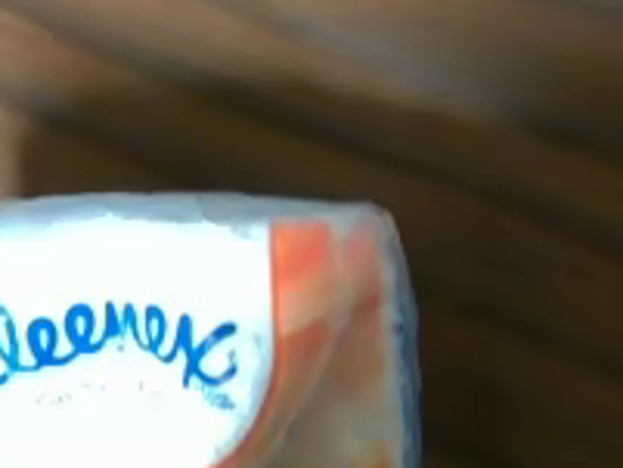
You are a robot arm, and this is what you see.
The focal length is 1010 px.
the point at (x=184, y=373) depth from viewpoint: 9 cm
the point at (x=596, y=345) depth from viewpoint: 10 cm
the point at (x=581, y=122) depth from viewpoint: 10 cm
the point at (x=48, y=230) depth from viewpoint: 9 cm
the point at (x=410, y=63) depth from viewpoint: 11 cm
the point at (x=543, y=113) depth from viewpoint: 10 cm
